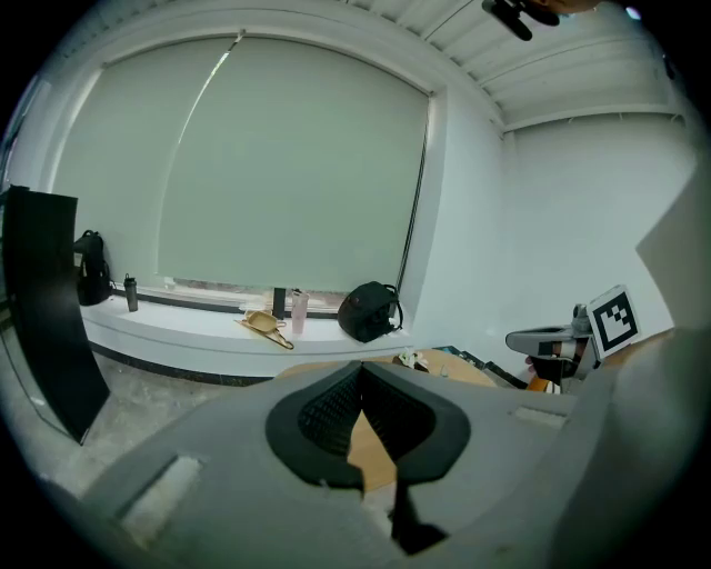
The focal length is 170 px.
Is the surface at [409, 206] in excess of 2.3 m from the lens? no
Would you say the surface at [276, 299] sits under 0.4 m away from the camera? no
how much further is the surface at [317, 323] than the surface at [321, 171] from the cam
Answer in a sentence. That's about 0.201 m.
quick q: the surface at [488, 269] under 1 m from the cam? no
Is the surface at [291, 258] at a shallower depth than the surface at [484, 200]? yes
